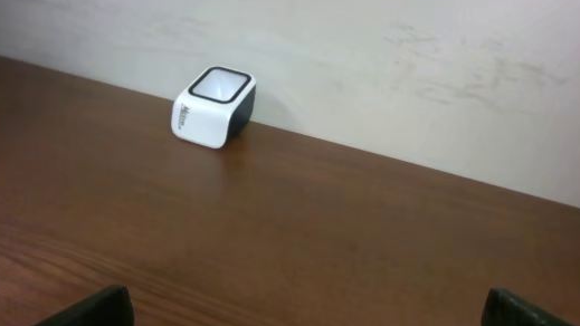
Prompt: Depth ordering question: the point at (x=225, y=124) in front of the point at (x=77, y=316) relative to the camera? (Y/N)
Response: N.

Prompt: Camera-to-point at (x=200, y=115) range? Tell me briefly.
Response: I'd estimate 53.1 centimeters.

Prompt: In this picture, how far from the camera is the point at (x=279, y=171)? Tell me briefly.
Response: 51.8 centimeters, roughly.

